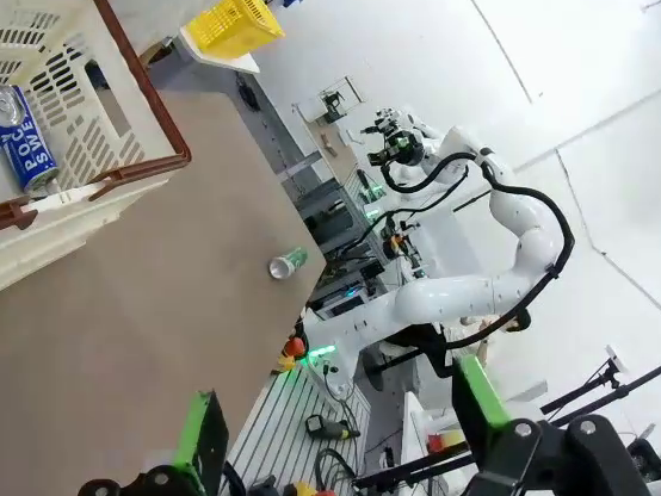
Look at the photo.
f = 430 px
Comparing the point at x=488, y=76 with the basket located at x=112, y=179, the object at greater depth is the point at x=488, y=76.
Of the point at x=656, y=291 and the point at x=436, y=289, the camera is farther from the point at x=656, y=291.
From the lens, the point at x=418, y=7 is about 13.0 feet away.
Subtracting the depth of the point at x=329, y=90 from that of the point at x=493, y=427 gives -8.8 feet.
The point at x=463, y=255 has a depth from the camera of 9.2 feet.
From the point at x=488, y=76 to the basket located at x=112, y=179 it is 14.6 feet.
